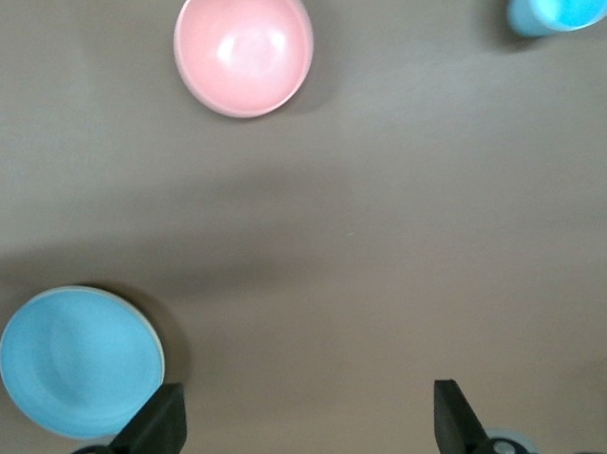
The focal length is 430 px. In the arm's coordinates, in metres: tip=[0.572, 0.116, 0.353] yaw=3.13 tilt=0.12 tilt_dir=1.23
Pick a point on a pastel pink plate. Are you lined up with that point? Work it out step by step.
Pastel pink plate: pixel (242, 39)
Where the gripper would land: (338, 213)
Offset right in the image ≈ -0.101 m
Offset up in the image ≈ 0.193 m
Image right, in the arm's axes = (cos(yaw), sin(yaw)) = (cos(3.13), sin(3.13)) = (-1.000, 0.012)
Image up, in the arm's axes = (-sin(yaw), cos(yaw)) = (-0.012, -1.000)
Move = offset right * image right + offset up * image up = -0.101 * (-1.000, 0.012) + 0.193 * (-0.012, -1.000) = (0.099, -0.194) m
New position = tip + move = (0.572, 0.116) + (0.099, -0.194) = (0.671, -0.078) m
Distance to move = sqrt(0.099^2 + (-0.194)^2) = 0.218 m
Lined up (within 0.02 m)? 0.218 >= 0.02, so no
